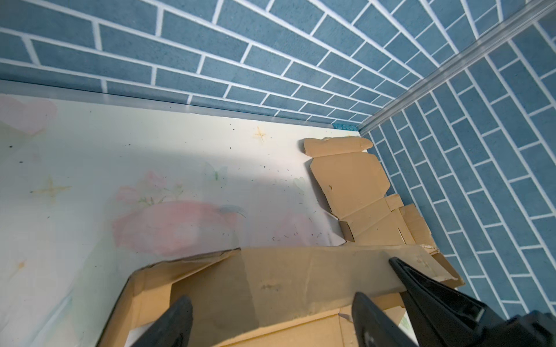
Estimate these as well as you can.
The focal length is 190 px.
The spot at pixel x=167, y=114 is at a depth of 328 mm.
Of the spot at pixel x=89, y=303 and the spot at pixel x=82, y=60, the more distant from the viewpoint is the spot at pixel x=82, y=60.
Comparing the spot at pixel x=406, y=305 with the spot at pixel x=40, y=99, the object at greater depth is the spot at pixel x=40, y=99.
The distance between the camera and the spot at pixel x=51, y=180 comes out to 225 mm.
